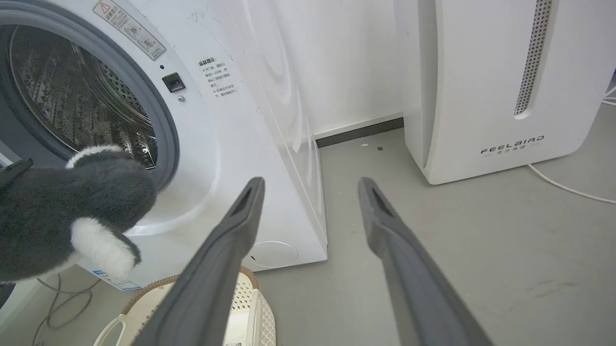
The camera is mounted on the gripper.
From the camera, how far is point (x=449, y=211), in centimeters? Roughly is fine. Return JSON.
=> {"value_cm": 58}
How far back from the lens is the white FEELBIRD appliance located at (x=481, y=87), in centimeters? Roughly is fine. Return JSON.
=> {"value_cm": 45}
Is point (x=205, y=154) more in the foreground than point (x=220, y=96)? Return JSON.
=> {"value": false}
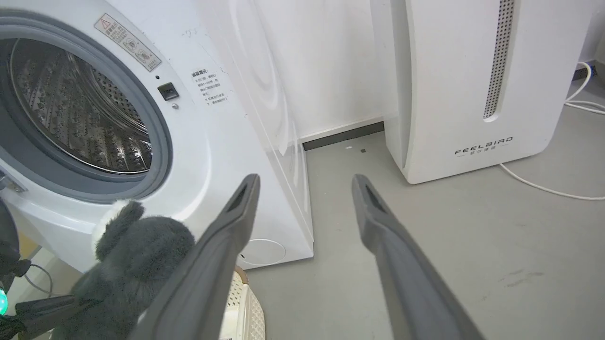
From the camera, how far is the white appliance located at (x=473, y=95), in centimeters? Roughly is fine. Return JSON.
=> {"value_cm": 49}
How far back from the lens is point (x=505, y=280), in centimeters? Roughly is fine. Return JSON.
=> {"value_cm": 43}
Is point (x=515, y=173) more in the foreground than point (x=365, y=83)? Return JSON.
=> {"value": true}
